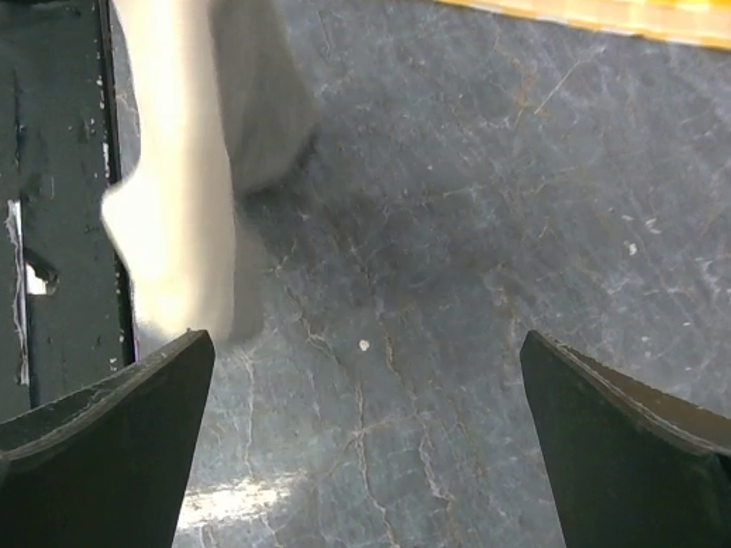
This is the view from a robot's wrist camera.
deeper object, point (361, 141) vs the underwear at pixel (173, 188):
point (361, 141)
measured depth of point (265, 366) (centimetres):
36.4
distant one of point (680, 455), point (586, 220):
point (586, 220)
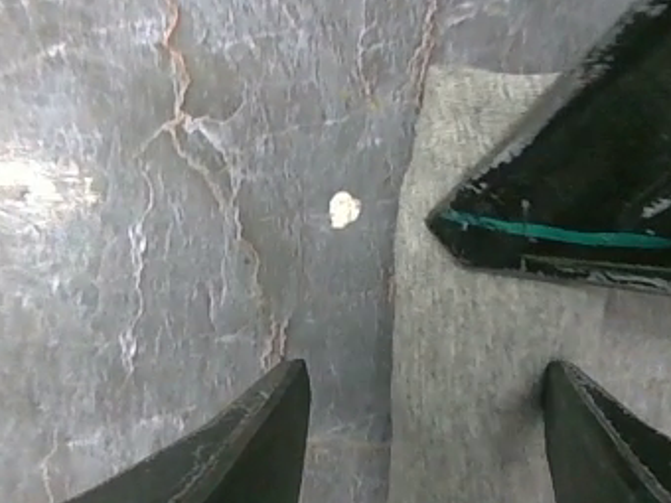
measured depth of the underwear at pixel (468, 411) (centimetres):
16.8
